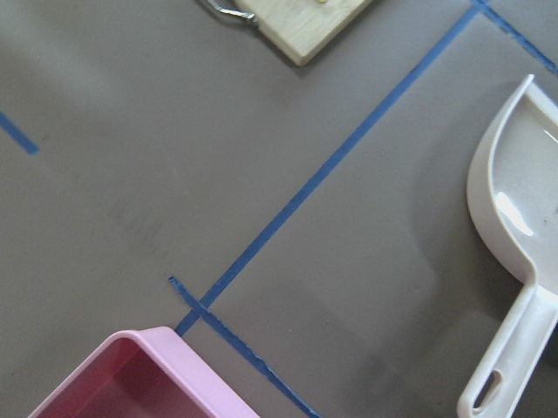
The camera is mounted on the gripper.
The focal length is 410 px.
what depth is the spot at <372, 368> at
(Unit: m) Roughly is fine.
0.36

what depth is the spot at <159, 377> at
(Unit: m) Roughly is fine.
0.34

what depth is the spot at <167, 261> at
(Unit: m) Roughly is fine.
0.36

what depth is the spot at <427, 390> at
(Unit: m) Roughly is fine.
0.36

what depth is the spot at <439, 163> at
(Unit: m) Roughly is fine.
0.38

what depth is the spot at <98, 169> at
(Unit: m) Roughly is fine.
0.37

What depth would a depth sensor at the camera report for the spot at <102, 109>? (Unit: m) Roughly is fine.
0.38

